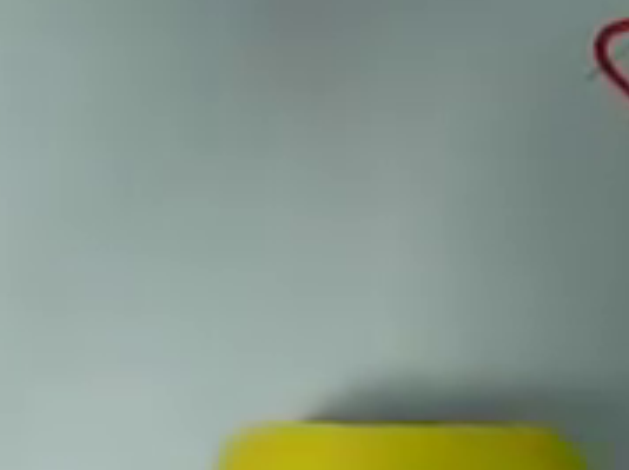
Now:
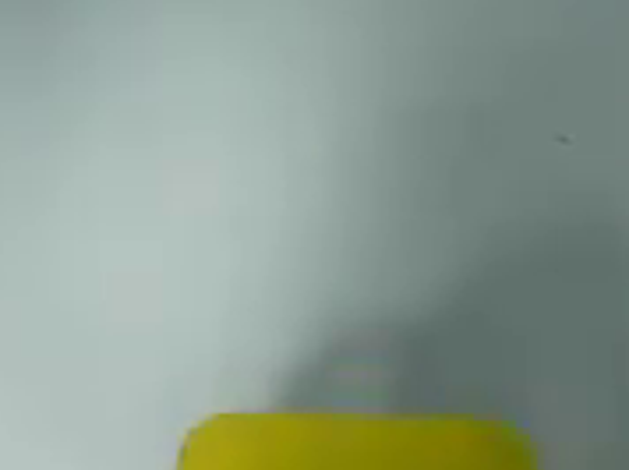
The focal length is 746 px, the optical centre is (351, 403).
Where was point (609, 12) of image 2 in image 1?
out of view
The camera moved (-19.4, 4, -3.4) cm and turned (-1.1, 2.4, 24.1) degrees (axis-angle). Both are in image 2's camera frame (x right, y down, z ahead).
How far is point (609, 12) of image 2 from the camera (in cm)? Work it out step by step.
Match in image 1: out of view, so can't triangulate
Estimated depth ≈ 15.5 cm
